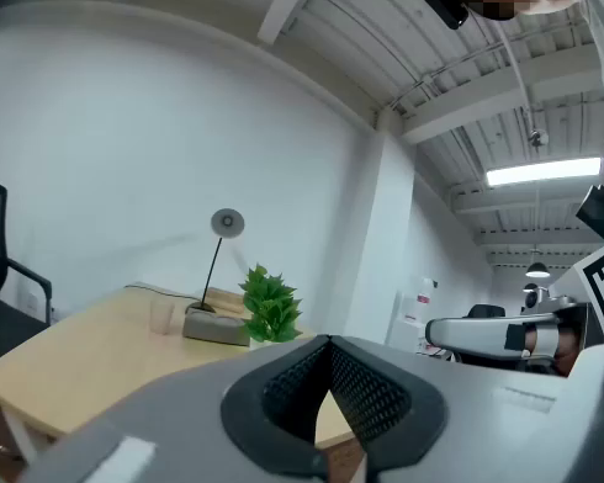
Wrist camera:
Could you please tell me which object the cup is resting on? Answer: The cup is on the light wooden table.
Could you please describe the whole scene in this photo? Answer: The photo shows a room with white walls and a white beamed ceiling, with a light-coloured wooden table holding a lamp, a leafy green plant, a cup and a grey box-like object. A dark gripper with textured inner surfaces is in the foreground. Part of a black chair is at the left, and some grey and white equipment is at the right.
Estimate how far the surface at (433, 255) lies from the plant at (270, 302) in the physical scene. Answer: Around 2.62 m.
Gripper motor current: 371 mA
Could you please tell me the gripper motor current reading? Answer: 371 mA
If I'm looking through this camera, how far away is the surface at (453, 244)? Answer: Roughly 2.61 m.
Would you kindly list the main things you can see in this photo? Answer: Table, lamp, green plant, cup, grey box-like object, black chair, gripper, ceiling light
Find the depth of the surface at (469, 106). Answer: 0.95 m, roughly.
